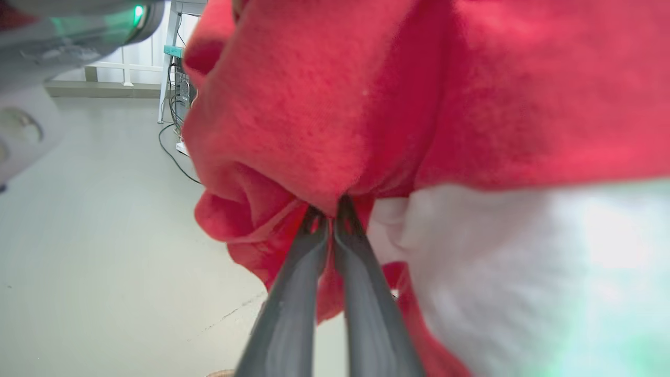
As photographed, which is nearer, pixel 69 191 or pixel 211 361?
pixel 211 361

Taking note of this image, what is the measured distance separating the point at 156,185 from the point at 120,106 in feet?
4.307

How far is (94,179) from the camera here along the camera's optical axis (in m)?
1.026

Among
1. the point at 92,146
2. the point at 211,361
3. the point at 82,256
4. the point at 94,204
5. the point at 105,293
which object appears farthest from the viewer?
the point at 92,146

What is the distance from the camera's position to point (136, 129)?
1.581 meters

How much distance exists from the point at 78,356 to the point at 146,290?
0.609 feet

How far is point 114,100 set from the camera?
195.1 cm

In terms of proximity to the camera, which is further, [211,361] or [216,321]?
[216,321]

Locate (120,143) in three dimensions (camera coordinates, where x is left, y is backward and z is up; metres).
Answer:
(1.152, -1.364, 0.238)

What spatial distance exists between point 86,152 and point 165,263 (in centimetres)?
93.2

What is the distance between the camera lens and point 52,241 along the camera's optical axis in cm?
71.2

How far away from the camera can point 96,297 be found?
602 millimetres

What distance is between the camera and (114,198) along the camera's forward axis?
37.26 inches

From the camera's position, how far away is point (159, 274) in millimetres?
702

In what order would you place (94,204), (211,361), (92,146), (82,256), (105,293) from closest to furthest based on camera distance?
1. (211,361)
2. (105,293)
3. (82,256)
4. (94,204)
5. (92,146)

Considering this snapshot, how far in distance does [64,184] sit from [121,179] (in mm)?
186

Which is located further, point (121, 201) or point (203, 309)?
point (121, 201)

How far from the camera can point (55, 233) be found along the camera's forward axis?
2.417ft

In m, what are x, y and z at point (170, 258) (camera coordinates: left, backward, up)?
(0.486, -0.760, -0.214)

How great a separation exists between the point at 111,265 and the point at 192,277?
22.3 cm

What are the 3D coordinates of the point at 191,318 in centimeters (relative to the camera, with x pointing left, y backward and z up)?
(34.2, -61.3, -32.0)

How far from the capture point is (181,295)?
2.172ft

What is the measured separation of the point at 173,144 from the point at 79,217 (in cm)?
74.2
